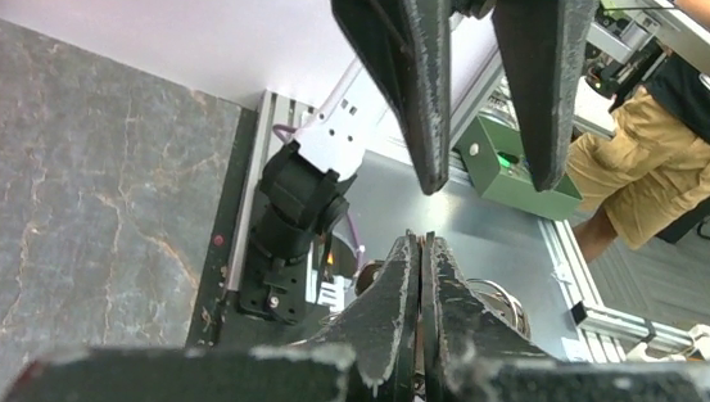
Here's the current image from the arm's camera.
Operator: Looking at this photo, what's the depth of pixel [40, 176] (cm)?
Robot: 59 cm or so.
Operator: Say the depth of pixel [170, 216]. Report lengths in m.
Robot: 0.63 m.
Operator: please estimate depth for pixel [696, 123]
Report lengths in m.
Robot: That's 1.39 m.
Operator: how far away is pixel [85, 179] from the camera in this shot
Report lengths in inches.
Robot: 24 in.
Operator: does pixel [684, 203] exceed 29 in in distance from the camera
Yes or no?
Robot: Yes.
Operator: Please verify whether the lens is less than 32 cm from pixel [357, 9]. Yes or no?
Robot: Yes.
